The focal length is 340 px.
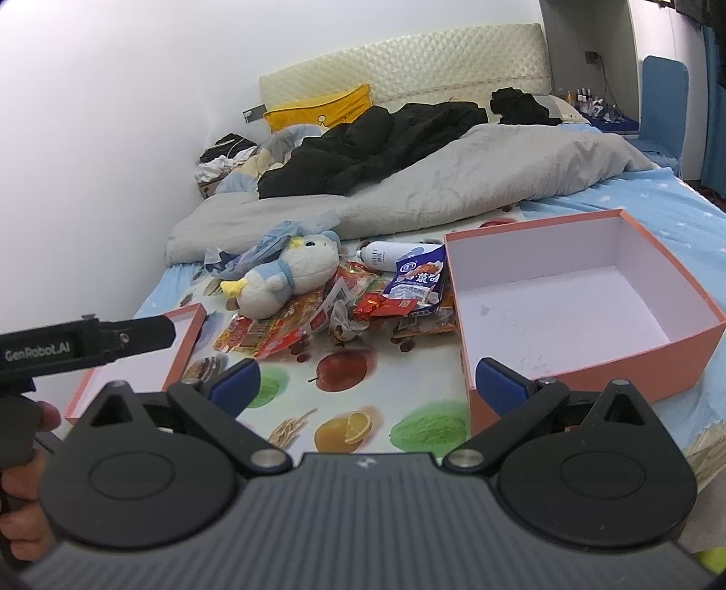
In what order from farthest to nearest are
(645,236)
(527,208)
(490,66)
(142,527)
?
(490,66), (527,208), (645,236), (142,527)

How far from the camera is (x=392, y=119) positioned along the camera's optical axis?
3.345 feet

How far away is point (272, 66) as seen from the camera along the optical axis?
1801mm

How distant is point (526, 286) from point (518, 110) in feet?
3.832

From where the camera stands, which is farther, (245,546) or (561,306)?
(561,306)

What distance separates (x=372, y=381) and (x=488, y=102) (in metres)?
1.881

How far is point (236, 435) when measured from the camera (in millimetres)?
62

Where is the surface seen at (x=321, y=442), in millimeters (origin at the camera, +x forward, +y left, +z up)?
(398, 62, -210)

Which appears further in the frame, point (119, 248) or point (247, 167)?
point (247, 167)

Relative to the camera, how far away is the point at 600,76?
1481mm

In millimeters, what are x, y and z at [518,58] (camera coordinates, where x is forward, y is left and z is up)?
(1567, -911, 1352)

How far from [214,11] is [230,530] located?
260.5cm

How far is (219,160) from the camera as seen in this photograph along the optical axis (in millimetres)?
1821

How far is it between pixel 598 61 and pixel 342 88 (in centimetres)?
168.5

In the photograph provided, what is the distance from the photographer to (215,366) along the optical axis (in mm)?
576

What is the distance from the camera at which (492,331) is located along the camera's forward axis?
48.7 cm

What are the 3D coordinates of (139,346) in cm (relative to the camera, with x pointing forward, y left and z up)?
(14.7, 12.2, -3.5)

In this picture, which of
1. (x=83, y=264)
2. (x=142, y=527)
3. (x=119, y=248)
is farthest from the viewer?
(x=119, y=248)

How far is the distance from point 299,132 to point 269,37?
895 millimetres

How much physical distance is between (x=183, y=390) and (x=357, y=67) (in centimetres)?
210.0

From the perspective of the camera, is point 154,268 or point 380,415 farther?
point 154,268

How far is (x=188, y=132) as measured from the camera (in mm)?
1775

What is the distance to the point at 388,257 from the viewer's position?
2.136 feet
